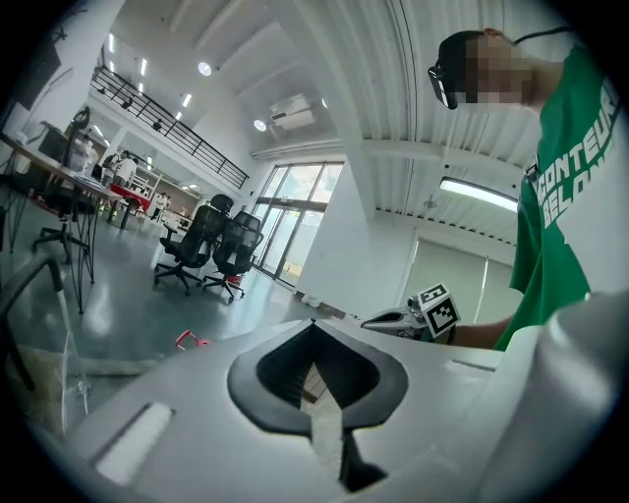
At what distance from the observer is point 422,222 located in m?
2.819

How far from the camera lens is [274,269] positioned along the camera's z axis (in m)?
4.679

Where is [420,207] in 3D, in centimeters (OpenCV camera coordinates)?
(208.9, -84.2, 250.2)

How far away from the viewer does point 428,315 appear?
0.704 feet

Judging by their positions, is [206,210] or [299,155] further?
[299,155]

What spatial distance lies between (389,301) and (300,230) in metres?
3.188

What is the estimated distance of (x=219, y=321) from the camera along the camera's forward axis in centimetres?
122.4

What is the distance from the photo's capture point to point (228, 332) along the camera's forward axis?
1.134 m

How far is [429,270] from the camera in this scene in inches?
107.03

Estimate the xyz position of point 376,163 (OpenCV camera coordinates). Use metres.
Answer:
(0.951, -1.307, 1.953)

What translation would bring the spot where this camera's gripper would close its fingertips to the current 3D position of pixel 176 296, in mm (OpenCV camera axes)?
(-1421, 418, 1078)

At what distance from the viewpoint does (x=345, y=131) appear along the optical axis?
55.39 inches

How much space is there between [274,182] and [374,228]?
469.6cm

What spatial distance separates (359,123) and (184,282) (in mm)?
2771

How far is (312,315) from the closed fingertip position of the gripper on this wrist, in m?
2.748

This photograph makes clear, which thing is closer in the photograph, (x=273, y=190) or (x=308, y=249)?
(x=308, y=249)

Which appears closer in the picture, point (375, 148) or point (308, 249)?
point (375, 148)

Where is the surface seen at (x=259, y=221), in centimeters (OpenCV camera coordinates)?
(-64.4, -35.3, 172.9)

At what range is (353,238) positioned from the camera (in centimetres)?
348.8

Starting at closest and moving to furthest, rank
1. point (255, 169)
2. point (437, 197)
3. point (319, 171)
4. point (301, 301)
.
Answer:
point (437, 197) < point (301, 301) < point (319, 171) < point (255, 169)

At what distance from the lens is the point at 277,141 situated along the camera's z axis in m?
5.348

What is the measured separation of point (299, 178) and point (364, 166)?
3.981m

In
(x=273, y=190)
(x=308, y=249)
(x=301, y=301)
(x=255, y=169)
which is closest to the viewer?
(x=301, y=301)

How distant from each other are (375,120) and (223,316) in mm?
2720

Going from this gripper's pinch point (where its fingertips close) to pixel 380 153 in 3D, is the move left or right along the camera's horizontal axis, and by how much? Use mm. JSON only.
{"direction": "right", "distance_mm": 829}

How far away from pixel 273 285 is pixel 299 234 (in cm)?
175.9

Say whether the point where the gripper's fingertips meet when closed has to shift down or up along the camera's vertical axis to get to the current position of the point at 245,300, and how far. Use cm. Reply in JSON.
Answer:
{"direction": "down", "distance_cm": 67.9}
